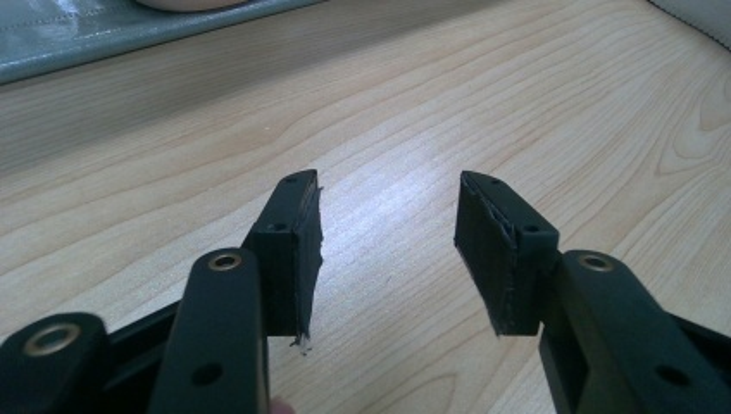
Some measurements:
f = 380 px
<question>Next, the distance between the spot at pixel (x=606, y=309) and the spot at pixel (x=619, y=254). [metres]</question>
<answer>The distance is about 0.149 metres.</answer>
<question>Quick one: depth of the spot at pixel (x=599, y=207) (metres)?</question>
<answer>I'd estimate 0.194 metres.</answer>
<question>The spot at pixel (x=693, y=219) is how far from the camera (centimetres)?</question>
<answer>About 20.5 centimetres from the camera.</answer>
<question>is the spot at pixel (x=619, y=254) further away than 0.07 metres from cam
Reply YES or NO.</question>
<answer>YES.</answer>
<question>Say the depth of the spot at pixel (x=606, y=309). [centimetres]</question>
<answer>Somewhere near 6.0 centimetres.</answer>
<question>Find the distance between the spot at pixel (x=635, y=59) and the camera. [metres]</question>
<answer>About 0.276 metres from the camera.</answer>
